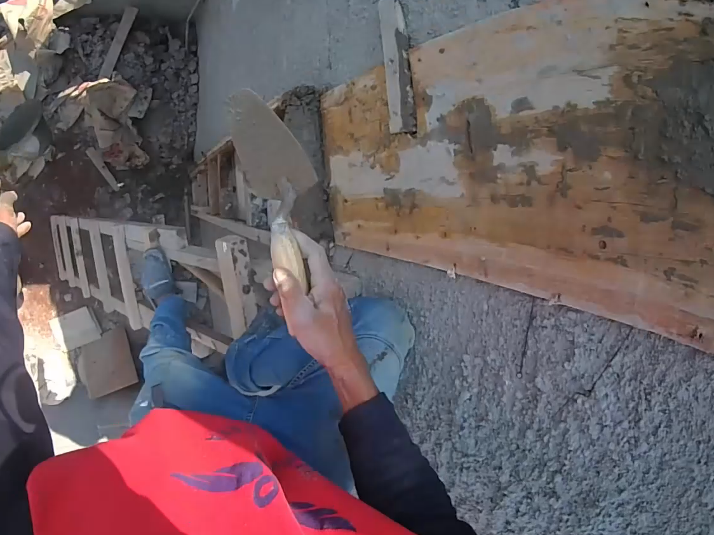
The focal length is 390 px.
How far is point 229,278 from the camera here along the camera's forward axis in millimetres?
835

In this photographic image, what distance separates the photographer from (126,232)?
130.0cm

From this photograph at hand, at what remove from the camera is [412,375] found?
62.2 centimetres

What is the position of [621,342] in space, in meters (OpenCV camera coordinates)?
(0.249, 0.062, 0.300)

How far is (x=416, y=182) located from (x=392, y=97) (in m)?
0.134

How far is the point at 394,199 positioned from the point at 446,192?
0.399 feet

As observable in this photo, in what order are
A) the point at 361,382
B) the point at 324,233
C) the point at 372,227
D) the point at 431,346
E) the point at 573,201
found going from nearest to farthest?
1. the point at 573,201
2. the point at 361,382
3. the point at 431,346
4. the point at 372,227
5. the point at 324,233

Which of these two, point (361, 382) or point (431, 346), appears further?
point (431, 346)

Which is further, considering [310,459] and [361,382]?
[310,459]

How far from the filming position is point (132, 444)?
0.295 m

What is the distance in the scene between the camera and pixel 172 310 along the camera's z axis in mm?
1021

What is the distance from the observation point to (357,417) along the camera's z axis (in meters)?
0.389

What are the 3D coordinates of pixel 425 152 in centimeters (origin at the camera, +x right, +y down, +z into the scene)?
(9.4, -15.7, 50.9)

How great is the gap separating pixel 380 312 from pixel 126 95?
246.2 cm

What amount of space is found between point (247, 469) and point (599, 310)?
13.99 inches

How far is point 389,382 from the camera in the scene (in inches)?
21.95

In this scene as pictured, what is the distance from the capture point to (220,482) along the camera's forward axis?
0.281 m

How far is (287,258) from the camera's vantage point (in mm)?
412

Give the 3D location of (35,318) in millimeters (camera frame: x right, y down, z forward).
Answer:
(-2686, 358, 2446)

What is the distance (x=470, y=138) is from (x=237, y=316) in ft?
2.128

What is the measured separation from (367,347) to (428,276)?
132 mm

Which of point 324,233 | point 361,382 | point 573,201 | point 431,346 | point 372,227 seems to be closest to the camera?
point 573,201
